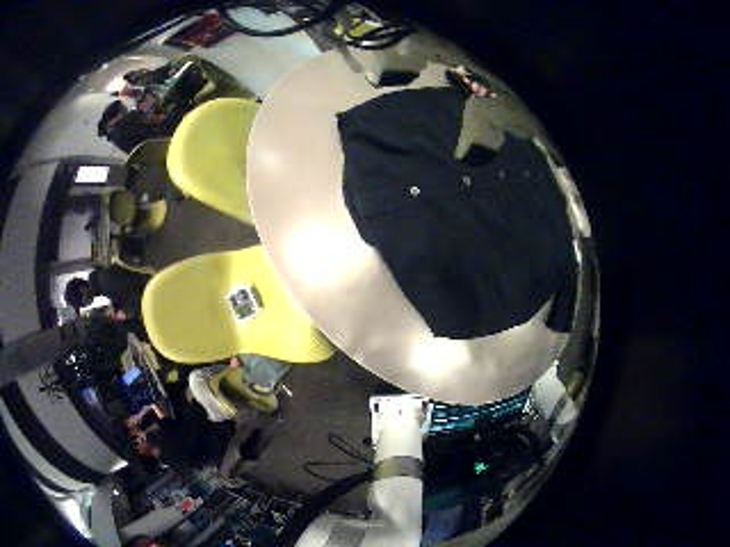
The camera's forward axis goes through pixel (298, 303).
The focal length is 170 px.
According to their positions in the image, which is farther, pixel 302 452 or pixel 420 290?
pixel 302 452

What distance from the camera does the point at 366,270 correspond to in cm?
23.7

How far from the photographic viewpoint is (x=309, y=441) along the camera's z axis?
4.627 feet

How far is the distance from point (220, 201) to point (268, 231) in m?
0.232

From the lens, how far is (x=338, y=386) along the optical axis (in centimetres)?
117.6

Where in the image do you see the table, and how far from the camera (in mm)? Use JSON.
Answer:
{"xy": [343, 297], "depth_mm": 259}

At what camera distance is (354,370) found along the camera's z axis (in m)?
1.104

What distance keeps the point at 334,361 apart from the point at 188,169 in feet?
4.114

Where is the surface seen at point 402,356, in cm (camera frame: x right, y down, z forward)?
(16.5, 8.3, 23.3)

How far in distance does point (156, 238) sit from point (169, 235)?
0.516 meters

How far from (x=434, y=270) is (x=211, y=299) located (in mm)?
799

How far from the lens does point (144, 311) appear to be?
518 millimetres

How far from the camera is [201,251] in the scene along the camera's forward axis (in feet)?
5.170

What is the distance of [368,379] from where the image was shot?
1.074 m

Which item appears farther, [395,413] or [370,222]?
[395,413]

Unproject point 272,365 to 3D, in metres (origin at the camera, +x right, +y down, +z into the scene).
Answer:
(-0.168, 0.436, 1.139)

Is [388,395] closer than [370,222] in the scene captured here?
No

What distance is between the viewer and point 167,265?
6.378ft
